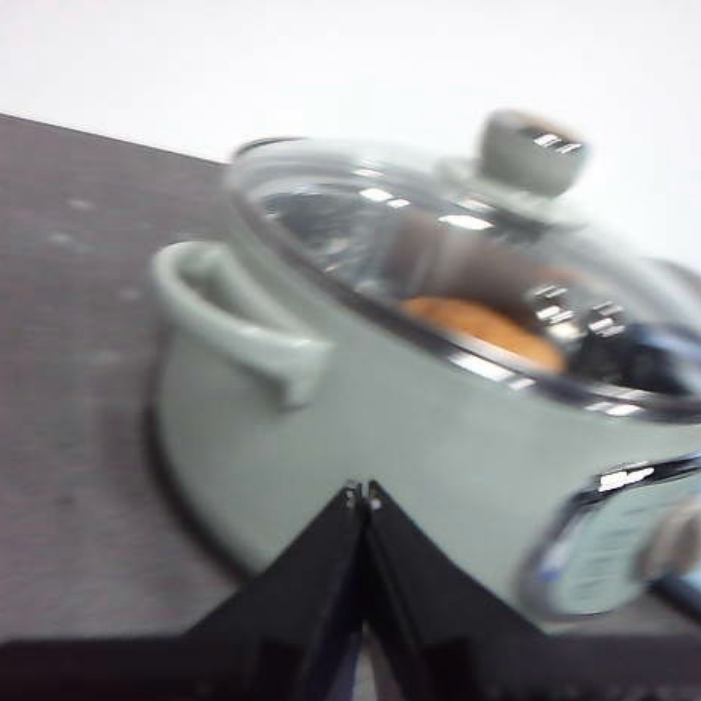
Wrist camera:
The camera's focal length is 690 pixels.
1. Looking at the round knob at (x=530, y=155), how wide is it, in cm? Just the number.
2.7
